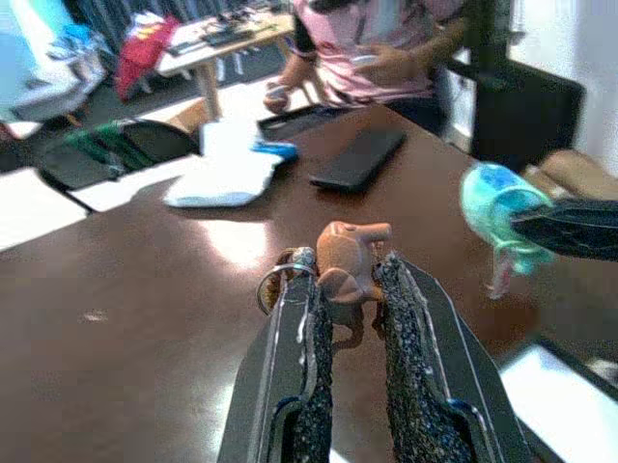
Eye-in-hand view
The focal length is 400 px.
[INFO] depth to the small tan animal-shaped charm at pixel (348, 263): 10.7 centimeters
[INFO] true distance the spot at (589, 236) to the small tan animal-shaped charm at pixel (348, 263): 19.0 centimeters
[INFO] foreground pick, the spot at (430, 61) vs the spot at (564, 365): the spot at (564, 365)
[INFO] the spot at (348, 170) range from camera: 52.6 centimeters
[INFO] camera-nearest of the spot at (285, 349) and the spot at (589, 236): the spot at (285, 349)
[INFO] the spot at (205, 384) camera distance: 33.5 centimeters
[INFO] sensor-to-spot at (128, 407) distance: 33.4 centimeters
